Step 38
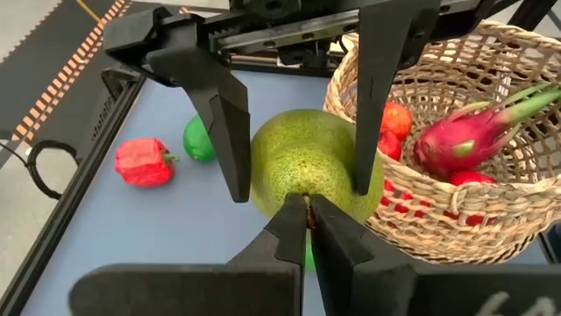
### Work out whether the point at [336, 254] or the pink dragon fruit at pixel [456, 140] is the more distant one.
The pink dragon fruit at pixel [456, 140].

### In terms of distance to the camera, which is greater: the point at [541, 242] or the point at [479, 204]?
The point at [541, 242].

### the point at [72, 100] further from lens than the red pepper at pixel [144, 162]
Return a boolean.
True

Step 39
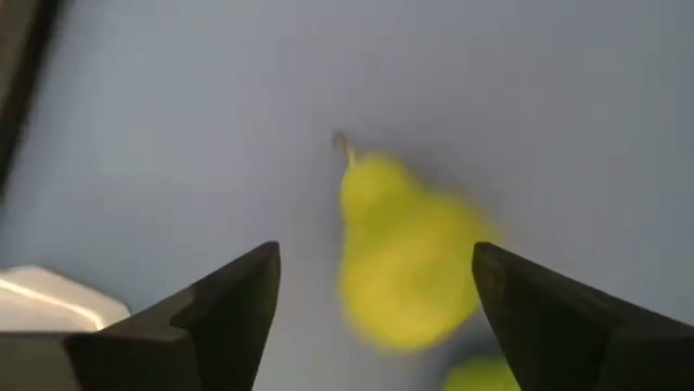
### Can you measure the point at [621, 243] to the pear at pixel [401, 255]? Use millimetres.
148 mm.

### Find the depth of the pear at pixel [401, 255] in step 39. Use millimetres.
143 mm.

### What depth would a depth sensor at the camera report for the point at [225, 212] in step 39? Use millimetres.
211 mm.

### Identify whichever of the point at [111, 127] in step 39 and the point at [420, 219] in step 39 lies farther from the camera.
The point at [111, 127] in step 39.

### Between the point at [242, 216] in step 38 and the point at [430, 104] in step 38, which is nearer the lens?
The point at [242, 216] in step 38.

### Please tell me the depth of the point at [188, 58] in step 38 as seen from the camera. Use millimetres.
129 mm.

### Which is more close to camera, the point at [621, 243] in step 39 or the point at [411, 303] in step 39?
The point at [411, 303] in step 39.

